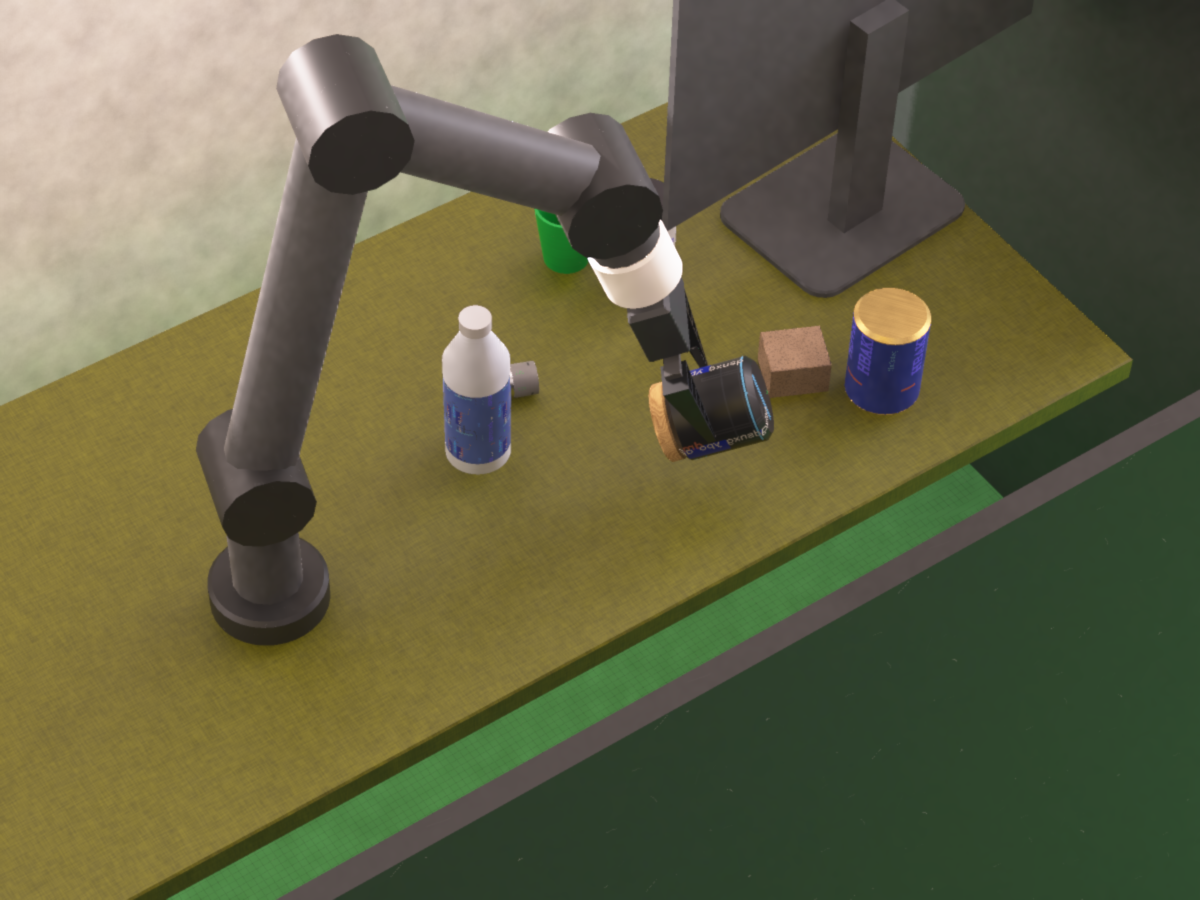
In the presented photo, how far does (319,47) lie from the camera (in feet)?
6.958

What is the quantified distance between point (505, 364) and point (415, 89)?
1.521 feet

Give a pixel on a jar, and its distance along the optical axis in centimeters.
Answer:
(724,407), 251.9 centimeters

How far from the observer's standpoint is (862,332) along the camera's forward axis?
2635 mm

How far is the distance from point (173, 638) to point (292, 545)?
155 mm

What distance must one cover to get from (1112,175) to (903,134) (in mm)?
381

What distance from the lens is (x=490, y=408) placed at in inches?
101.61

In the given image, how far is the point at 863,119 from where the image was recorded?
2741 millimetres

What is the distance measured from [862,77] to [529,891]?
3.528ft

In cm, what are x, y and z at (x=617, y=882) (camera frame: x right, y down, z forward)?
(1.3, 30.9, 197.7)

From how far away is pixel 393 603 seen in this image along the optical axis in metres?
2.547

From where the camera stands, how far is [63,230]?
2.734 metres

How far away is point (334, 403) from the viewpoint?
2.704 meters

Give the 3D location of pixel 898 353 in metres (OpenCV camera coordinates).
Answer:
(0.285, -0.092, 2.635)

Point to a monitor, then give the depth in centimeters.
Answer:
(796, 96), 268.3 centimeters

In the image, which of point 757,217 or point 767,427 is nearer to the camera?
point 767,427

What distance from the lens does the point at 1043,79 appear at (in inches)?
117.29

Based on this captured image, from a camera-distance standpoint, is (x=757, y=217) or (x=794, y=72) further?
(x=757, y=217)

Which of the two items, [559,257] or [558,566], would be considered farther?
[559,257]
